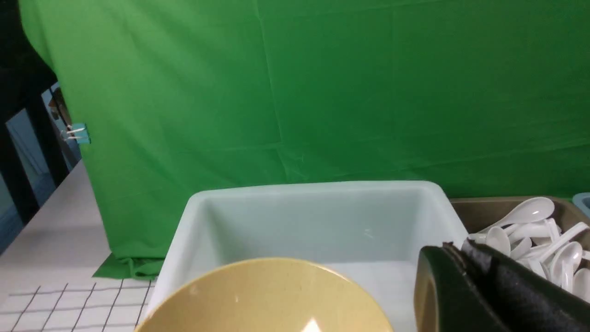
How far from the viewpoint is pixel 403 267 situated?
2.285ft

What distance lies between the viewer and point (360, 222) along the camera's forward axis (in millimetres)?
681

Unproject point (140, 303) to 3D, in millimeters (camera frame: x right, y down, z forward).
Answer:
(-251, 212, 672)

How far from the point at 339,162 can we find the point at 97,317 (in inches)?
18.02

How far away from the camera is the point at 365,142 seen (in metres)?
0.69

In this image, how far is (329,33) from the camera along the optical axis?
1.969 feet

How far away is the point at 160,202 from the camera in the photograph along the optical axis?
2.439ft

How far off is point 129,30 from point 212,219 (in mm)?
310

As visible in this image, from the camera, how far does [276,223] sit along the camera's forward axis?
68.9 centimetres

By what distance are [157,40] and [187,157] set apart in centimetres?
19.2

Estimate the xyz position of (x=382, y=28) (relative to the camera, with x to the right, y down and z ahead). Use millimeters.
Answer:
(122, -204, 597)

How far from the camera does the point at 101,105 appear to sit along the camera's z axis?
0.66 meters

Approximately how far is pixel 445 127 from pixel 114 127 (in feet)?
1.75

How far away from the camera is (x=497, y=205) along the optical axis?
28.17 inches

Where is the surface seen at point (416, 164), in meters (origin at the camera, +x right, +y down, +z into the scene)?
(0.203, -0.011, 0.709)

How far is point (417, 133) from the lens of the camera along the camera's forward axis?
2.230 ft

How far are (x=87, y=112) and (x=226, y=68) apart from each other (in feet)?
0.77

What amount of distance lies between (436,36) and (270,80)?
9.85 inches
